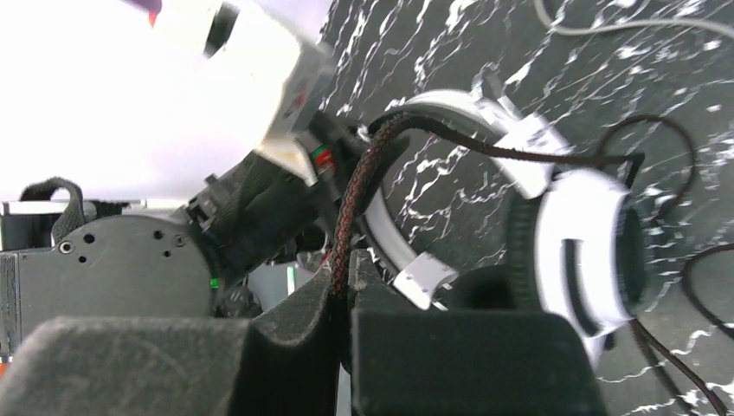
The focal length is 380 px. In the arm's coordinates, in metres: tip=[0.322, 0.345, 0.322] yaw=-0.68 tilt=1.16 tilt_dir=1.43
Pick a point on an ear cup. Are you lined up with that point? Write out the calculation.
Ear cup: pixel (589, 251)
Where the gripper would land, going straight down: (601, 235)
Offset right in the picture ≈ 0.050 m, ignoring height (the point only appears left of the landing spot because of the viewpoint)
Offset up in the picture ≈ -0.002 m
Picture right, in the arm's axes = (cos(yaw), sin(yaw)) = (cos(-0.68), sin(-0.68)) = (0.778, -0.629)
Picture up, in the arm's axes = (-sin(yaw), cos(yaw)) = (0.629, 0.778)
Move = offset right × picture right + offset up × picture up = 0.050 × (0.778, -0.629) + (-0.002) × (0.629, 0.778) = (0.038, -0.033) m
Goal = tip + move = (0.322, 0.345) + (0.038, -0.033) = (0.360, 0.312) m
Distance to move = √(0.038² + (-0.033)²) = 0.050 m
Lined up (within 0.02 m)? 0.050 ≥ 0.02, so no
